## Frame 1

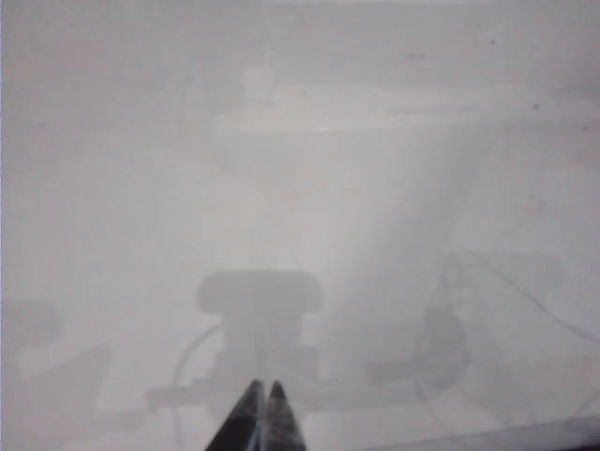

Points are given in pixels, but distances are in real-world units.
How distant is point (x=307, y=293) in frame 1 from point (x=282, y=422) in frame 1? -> 0.19 m
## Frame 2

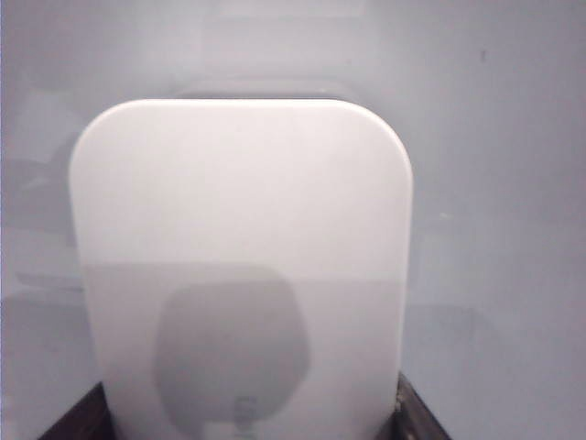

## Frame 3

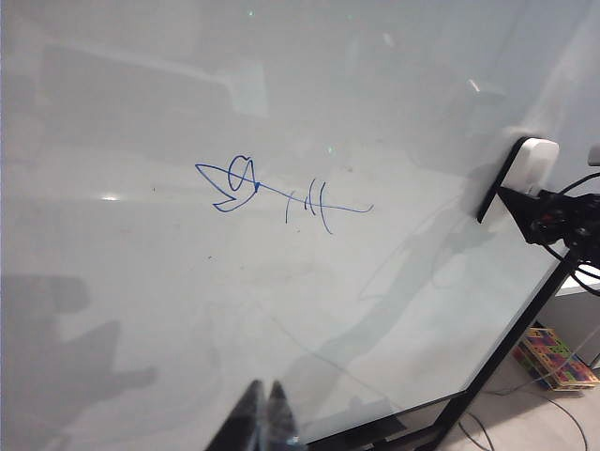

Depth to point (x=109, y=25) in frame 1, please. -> 0.22 m
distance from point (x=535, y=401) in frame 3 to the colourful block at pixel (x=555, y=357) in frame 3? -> 0.23 m
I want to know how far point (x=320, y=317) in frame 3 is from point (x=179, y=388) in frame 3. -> 0.18 m
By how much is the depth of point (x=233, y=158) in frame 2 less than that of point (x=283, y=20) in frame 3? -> 0.24 m
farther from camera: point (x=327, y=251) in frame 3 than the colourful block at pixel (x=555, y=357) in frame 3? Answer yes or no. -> no
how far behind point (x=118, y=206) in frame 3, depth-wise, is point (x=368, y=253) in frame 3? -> 0.18 m
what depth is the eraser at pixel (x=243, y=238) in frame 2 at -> 0.08 m
